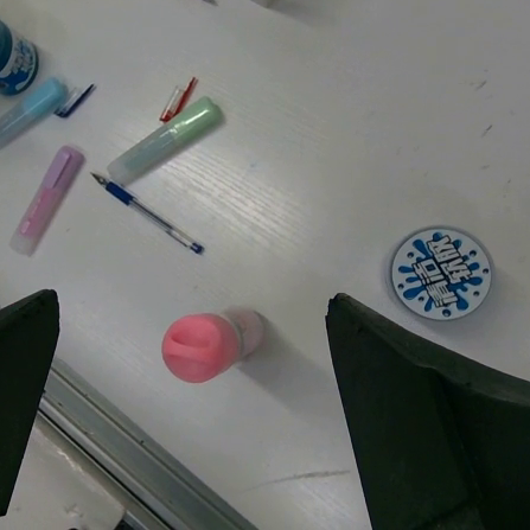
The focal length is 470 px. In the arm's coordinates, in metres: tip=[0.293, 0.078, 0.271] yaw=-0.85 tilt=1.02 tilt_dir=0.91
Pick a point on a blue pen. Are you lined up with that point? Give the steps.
Blue pen: pixel (110, 186)
Going straight down, the gripper lands at: (293, 299)
Error right in the picture ≈ -0.171 m
Error up in the picture ≈ 0.106 m
Picture right, in the arm's axes = (cos(yaw), sin(yaw)) = (cos(-0.85), sin(-0.85)) = (0.660, -0.751)
Picture up, in the arm's axes = (-sin(yaw), cos(yaw)) = (0.751, 0.660)
Move = error right × picture right + error up × picture up = -0.171 × (0.660, -0.751) + 0.106 × (0.751, 0.660) = (-0.033, 0.198) m
Goal = tip + move = (0.293, 0.078) + (-0.033, 0.198) = (0.260, 0.276) m
Length of the move = √((-0.033)² + 0.198²) = 0.201 m
Lined up (within 0.02 m)? 0.201 ≥ 0.02, so no
